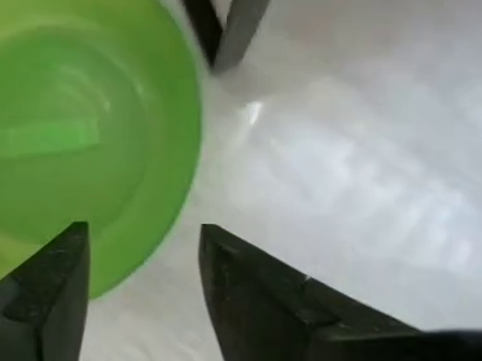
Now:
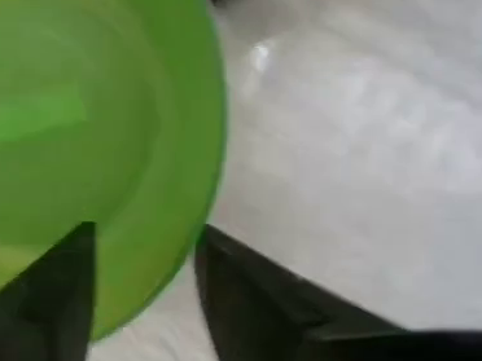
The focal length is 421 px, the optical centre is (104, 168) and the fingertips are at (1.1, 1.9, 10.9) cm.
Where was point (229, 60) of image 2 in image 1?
[216, 113]
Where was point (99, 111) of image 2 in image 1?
[106, 139]
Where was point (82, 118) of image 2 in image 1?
[92, 143]
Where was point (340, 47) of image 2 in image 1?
[318, 116]
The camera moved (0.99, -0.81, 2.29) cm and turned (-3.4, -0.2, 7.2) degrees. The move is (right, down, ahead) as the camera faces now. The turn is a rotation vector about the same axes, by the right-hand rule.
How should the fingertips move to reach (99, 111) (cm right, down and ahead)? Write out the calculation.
Same point in image 1: (106, 139)
Lens distortion: small
Corrected for the turn = (106, 139) rotated by (3.4, 0.2, -7.2) degrees = (102, 114)
Disparity in x = 102 − 99 = 3 px, too small to triangulate
Depth ≈ 14.8 cm
Right of the camera = (x − centre x) × depth ÷ focal length = (99 − 104) × 14.8 ÷ 421 = -0.2 cm
Down from the camera = (y − centre y) × depth ÷ focal length = (111 − 168) × 14.8 ÷ 421 = -2.0 cm
From the fingertips = (right, down, depth) − fingertips = (-0.2, -2.0, 14.8) − (1.1, 1.9, 10.9) = (-1.3, -3.9, 3.9) cm
Would closing now pinch that exact spot? no
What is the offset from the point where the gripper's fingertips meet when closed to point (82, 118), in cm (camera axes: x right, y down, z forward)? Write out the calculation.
Same point in image 1: (92, 143)
Lens distortion: small
Corrected for the turn = (92, 143) rotated by (3.4, 0.2, -7.2) degrees = (89, 120)
Disparity in x = 89 − 82 = 7 px, too small to triangulate
Depth ≈ 15.0 cm
Right of the camera = (x − centre x) × depth ÷ focal length = (82 − 104) × 15.0 ÷ 421 = -0.8 cm
Down from the camera = (y − centre y) × depth ÷ focal length = (118 − 168) × 15.0 ÷ 421 = -1.8 cm
From the fingertips = (right, down, depth) − fingertips = (-0.8, -1.8, 15.0) − (1.1, 1.9, 10.9) = (-1.9, -3.7, 4.1) cm
Would closing now pinch that exact spot? no
